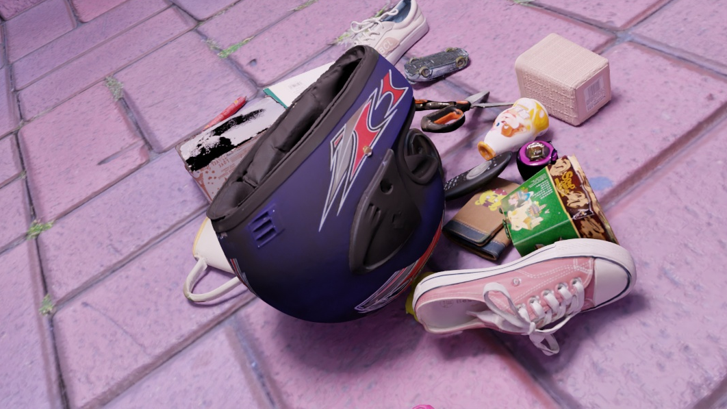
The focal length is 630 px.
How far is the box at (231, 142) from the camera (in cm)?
103.1
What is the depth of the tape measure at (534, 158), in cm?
86.2
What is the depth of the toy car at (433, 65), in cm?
112.2
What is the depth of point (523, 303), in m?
0.61
